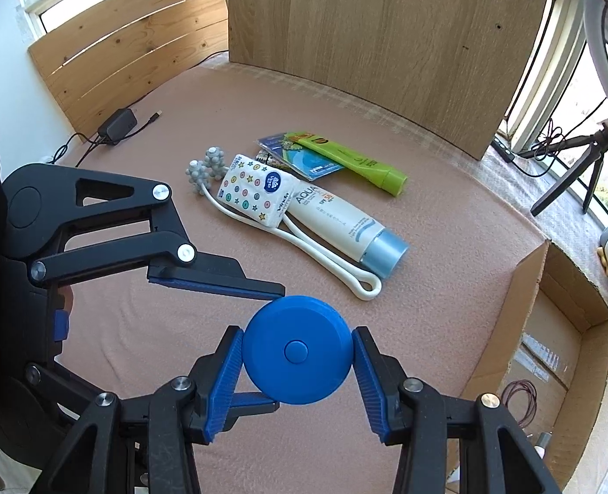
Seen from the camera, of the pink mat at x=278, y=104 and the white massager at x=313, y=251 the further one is the pink mat.
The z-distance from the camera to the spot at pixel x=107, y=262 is 6.7 cm.
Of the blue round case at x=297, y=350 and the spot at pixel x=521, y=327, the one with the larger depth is the spot at pixel x=521, y=327.
